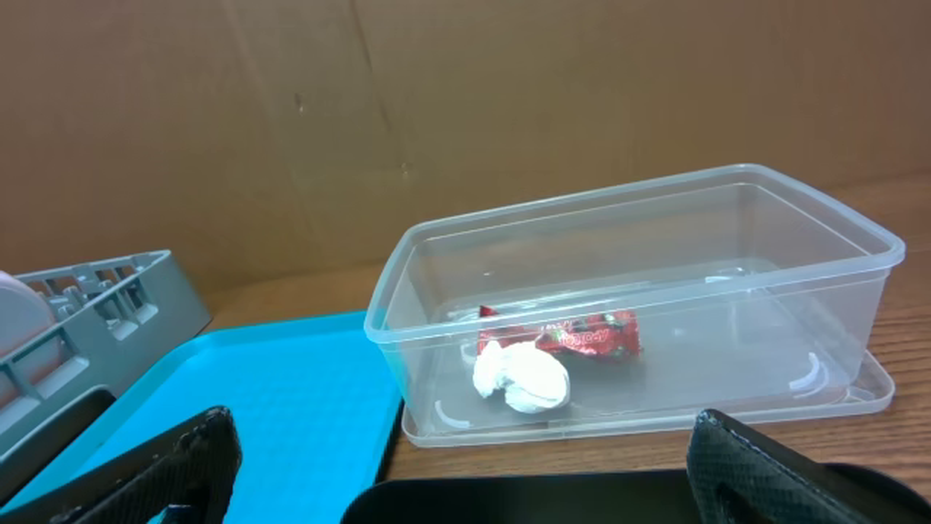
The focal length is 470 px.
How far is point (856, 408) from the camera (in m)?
0.285
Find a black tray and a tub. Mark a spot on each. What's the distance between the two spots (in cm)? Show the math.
Black tray: at (553, 501), depth ~ 24.9 cm
Tub: at (815, 249), depth ~ 32.7 cm
Offset in the image plane ~ 24.0 cm
Depth offset = 32.7 - 24.9 = 7.8 cm
Straight-line distance = sqrt(offset in the image plane**2 + depth offset**2) = sqrt(24.0**2 + 7.8**2) = 25.2 cm
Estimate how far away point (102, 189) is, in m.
0.660
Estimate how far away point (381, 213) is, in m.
0.632
